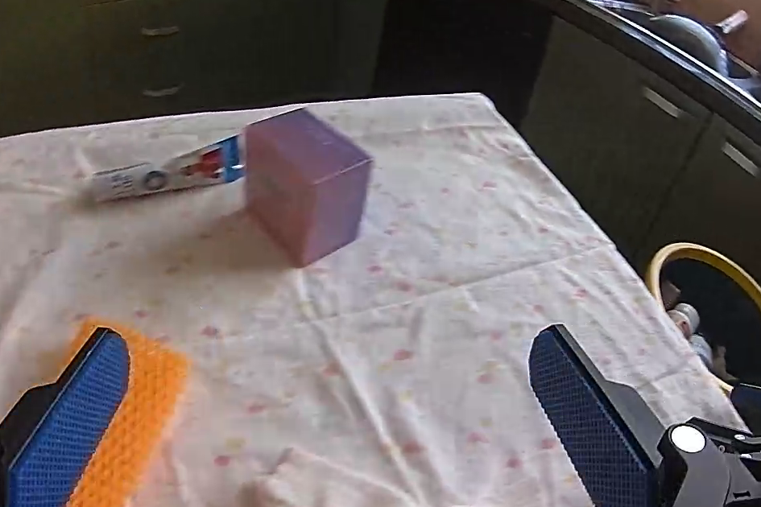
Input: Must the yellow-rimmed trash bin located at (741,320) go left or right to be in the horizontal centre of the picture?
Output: left
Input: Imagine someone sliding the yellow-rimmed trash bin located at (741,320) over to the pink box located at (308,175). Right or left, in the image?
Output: left
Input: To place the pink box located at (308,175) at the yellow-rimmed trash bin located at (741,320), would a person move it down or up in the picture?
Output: down
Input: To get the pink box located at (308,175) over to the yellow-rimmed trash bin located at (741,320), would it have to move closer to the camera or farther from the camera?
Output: farther
